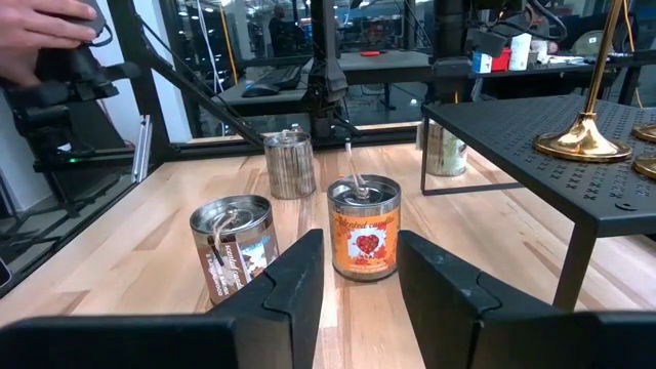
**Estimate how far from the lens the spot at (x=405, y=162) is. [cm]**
Roughly 67.5 centimetres.

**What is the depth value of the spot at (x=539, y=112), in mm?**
Its depth is about 391 millimetres.

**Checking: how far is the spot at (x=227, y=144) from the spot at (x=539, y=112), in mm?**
The distance is about 658 millimetres.

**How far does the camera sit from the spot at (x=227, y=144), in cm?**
Estimated at 81.7 centimetres.

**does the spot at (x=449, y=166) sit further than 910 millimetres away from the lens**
No

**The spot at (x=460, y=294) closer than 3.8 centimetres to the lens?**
No

